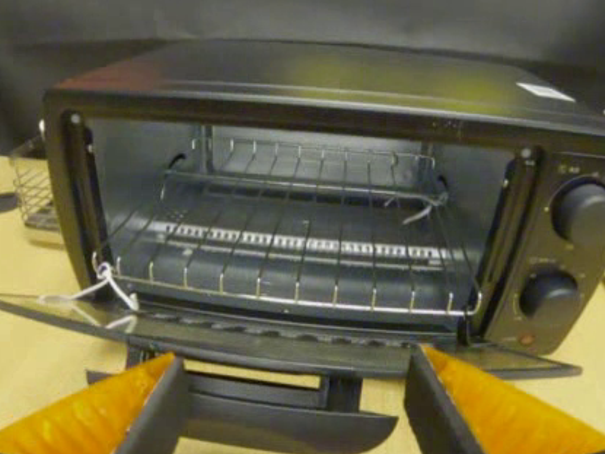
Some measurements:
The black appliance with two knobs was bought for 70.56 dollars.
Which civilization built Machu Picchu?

The Inca

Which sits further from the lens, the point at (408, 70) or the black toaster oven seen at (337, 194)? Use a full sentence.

Between the point at (408, 70) and the black toaster oven seen at (337, 194), the one that lies farther from the camera is the black toaster oven seen at (337, 194).

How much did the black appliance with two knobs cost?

It cost 70.56 dollars.

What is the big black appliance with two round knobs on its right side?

A toaster oven

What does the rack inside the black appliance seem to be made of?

Metal

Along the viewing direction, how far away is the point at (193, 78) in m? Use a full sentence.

As far as I can tell, the point at (193, 78) is 0.244 meters from the camera.

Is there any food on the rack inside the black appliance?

No

